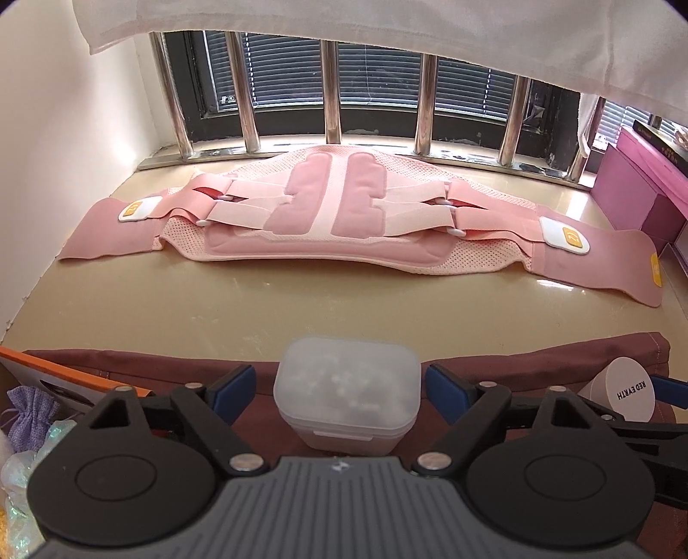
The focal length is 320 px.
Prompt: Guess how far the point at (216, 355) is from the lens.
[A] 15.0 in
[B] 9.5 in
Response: [B]

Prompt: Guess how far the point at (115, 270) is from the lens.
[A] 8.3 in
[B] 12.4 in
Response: [B]

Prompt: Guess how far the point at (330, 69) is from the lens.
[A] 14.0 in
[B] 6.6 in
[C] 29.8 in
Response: [A]

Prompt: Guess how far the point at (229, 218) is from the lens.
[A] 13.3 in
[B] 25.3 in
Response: [A]

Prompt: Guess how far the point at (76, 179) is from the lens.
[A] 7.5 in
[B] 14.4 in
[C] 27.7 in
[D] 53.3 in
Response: [B]

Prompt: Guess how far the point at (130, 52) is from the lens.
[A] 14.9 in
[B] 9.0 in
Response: [A]

